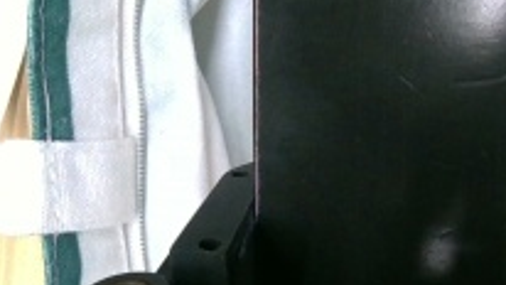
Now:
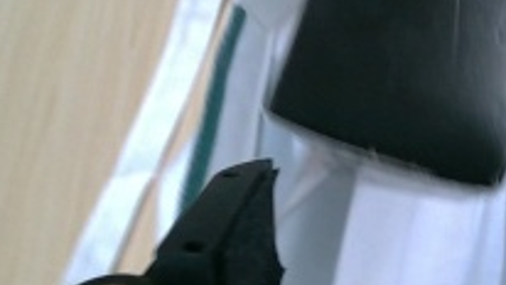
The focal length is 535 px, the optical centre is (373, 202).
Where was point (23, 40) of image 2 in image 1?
out of view
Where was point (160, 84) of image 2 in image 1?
out of view
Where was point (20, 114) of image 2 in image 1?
out of view
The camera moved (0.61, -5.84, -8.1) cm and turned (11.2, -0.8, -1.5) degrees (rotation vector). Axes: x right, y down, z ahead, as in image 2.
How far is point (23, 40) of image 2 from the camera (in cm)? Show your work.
Match in image 1: out of view, so can't triangulate
Depth by eye: about 37.4 cm
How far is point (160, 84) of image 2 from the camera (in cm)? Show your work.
Match in image 1: out of view, so can't triangulate
Depth by eye: about 33.7 cm
